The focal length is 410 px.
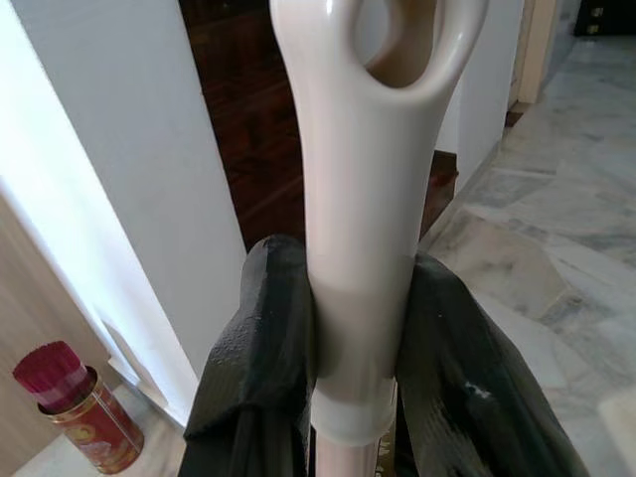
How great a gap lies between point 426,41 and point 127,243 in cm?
42.1

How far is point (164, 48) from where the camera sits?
38.8cm

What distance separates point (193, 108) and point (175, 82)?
33mm

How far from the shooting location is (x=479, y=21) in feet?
0.198

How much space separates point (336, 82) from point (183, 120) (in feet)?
1.359

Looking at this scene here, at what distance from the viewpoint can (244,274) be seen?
7.9 centimetres

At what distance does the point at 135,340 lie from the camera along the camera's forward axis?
0.697 meters

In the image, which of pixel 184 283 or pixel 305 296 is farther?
pixel 184 283

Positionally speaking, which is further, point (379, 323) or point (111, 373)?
point (111, 373)

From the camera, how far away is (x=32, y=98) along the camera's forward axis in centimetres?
35.4

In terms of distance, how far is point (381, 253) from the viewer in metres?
0.067

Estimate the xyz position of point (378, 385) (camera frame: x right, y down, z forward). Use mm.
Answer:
(12, 32, 88)

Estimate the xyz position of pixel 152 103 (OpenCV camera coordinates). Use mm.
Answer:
(-165, -130, 396)

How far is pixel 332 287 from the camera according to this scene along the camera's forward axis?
72mm

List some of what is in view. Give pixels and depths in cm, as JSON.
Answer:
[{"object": "cream broom handle", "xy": [373, 198], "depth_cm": 6.2}]

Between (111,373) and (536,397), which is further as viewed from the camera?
(111,373)

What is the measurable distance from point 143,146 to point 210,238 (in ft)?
0.481

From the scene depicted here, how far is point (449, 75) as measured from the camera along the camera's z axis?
0.061 metres
